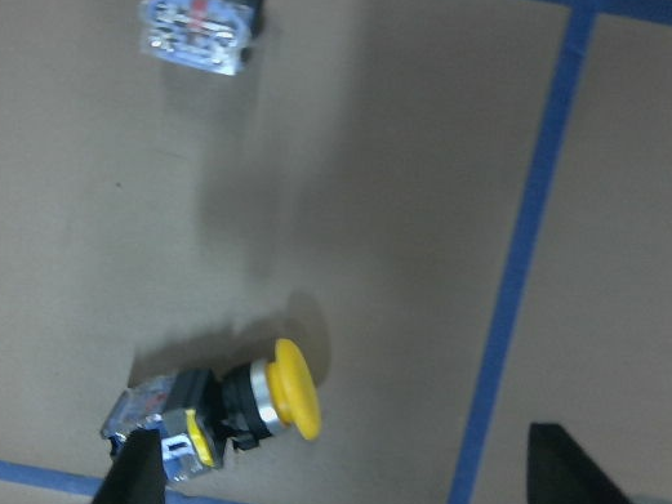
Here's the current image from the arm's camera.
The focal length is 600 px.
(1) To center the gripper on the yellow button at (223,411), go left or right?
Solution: left
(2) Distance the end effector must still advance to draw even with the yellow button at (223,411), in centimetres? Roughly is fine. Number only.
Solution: 6
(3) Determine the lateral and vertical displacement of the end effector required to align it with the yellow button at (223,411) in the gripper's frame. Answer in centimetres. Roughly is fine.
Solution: left by 4 and down by 2
